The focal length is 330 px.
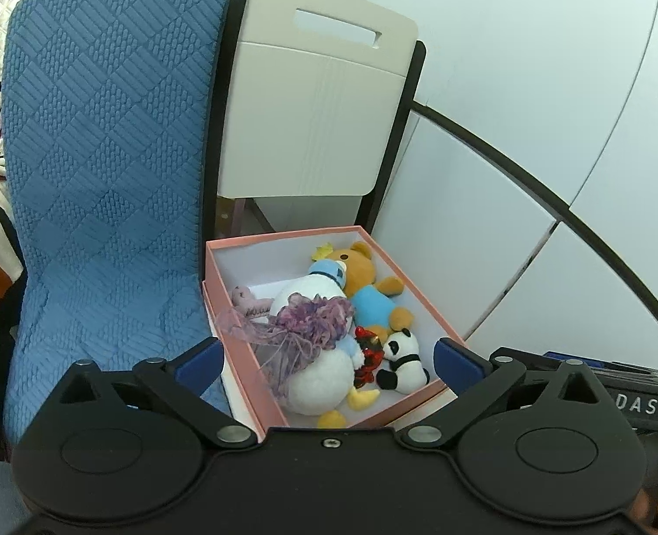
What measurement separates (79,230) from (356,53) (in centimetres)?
53.8

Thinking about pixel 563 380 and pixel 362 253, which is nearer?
pixel 563 380

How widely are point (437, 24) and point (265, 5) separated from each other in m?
0.390

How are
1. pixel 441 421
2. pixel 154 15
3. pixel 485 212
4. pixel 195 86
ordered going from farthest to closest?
pixel 485 212
pixel 195 86
pixel 154 15
pixel 441 421

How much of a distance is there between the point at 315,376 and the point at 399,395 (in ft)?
0.596

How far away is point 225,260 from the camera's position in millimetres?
528

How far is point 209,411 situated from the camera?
67 millimetres

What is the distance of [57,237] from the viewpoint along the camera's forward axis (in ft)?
1.360

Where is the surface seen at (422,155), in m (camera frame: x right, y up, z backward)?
(0.188, 0.226, -0.611)

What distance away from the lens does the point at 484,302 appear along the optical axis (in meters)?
0.554

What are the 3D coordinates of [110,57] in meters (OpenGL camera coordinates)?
(-0.286, 0.271, -0.282)

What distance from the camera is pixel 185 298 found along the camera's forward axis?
54.8cm

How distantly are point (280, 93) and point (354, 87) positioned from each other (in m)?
0.122

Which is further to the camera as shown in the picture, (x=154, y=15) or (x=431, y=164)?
(x=431, y=164)

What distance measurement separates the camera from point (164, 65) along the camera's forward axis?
12.95 inches

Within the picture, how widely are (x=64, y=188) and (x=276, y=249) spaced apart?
39.1 centimetres

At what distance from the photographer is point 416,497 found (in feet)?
0.143

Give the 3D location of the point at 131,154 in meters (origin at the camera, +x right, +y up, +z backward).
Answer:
(-0.292, 0.166, -0.395)

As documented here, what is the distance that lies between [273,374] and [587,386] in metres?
0.347

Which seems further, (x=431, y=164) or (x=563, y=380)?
(x=431, y=164)

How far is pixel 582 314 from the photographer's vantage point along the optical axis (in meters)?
0.396

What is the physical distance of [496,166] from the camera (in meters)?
0.491

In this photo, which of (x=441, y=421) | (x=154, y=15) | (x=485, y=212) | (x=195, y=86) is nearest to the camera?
(x=441, y=421)
